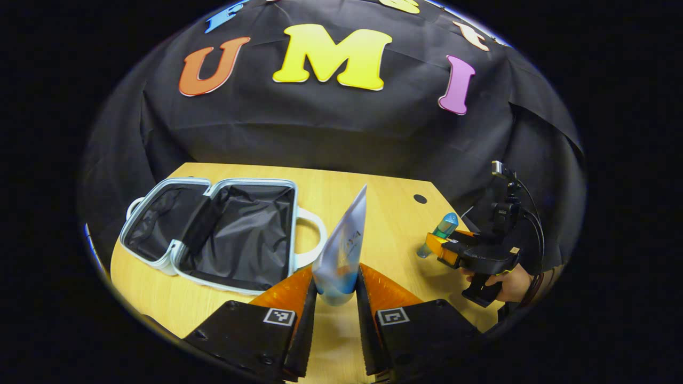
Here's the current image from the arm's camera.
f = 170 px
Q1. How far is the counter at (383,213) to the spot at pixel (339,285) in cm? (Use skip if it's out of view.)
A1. 38.3 centimeters

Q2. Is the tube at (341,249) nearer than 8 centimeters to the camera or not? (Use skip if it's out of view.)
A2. No

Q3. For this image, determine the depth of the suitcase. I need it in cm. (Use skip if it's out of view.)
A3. 30.2 centimeters

